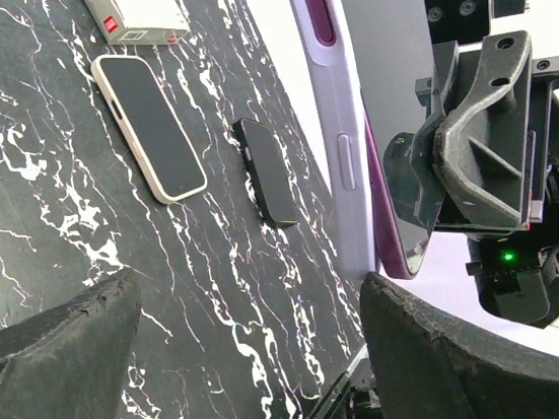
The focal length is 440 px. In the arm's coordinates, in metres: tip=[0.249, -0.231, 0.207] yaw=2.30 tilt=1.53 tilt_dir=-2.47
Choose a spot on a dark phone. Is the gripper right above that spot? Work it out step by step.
Dark phone: at (268, 172)
Where the gripper would land: (248, 279)
Gap right in the image ≈ 0.249 m
Gap up in the image ≈ 0.328 m
Image right, in the arm's axes = (cos(yaw), sin(yaw)) = (cos(2.30), sin(2.30)) = (-0.666, 0.746)
Image up, in the arm's axes = (-sin(yaw), cos(yaw)) = (-0.746, -0.666)
Move = gap right × image right + gap up × image up = 0.249 × (-0.666, 0.746) + 0.328 × (-0.746, -0.666) = (-0.411, -0.033) m
Goal = tip + move = (0.249, -0.231) + (-0.411, -0.033) = (-0.162, -0.264) m
Length of the move = √((-0.411)² + (-0.033)²) = 0.412 m
Lined up (within 0.02 m)? 0.412 ≥ 0.02, so no
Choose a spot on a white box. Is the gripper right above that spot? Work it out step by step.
White box: at (135, 10)
Where the gripper would land: (248, 279)
Gap right in the image ≈ 0.002 m
Gap up in the image ≈ 0.356 m
Image right, in the arm's axes = (cos(yaw), sin(yaw)) = (cos(2.30), sin(2.30)) = (-0.666, 0.746)
Image up, in the arm's axes = (-sin(yaw), cos(yaw)) = (-0.746, -0.666)
Move = gap right × image right + gap up × image up = 0.002 × (-0.666, 0.746) + 0.356 × (-0.746, -0.666) = (-0.267, -0.236) m
Goal = tip + move = (0.249, -0.231) + (-0.267, -0.236) = (-0.018, -0.467) m
Length of the move = √((-0.267)² + (-0.236)²) = 0.356 m
Lined up (within 0.02 m)? 0.356 ≥ 0.02, so no
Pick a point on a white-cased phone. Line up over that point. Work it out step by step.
White-cased phone: at (148, 127)
Where the gripper would land: (248, 279)
Gap right in the image ≈ 0.059 m (as if seen from straight overhead; perspective puts the point's pixel left of the landing spot)
Gap up in the image ≈ 0.252 m
Image right, in the arm's axes = (cos(yaw), sin(yaw)) = (cos(2.30), sin(2.30)) = (-0.666, 0.746)
Image up, in the arm's axes = (-sin(yaw), cos(yaw)) = (-0.746, -0.666)
Move = gap right × image right + gap up × image up = 0.059 × (-0.666, 0.746) + 0.252 × (-0.746, -0.666) = (-0.227, -0.124) m
Goal = tip + move = (0.249, -0.231) + (-0.227, -0.124) = (0.022, -0.355) m
Length of the move = √((-0.227)² + (-0.124)²) = 0.259 m
Lined up already (within 0.02 m)? 0.259 ≥ 0.02, so no
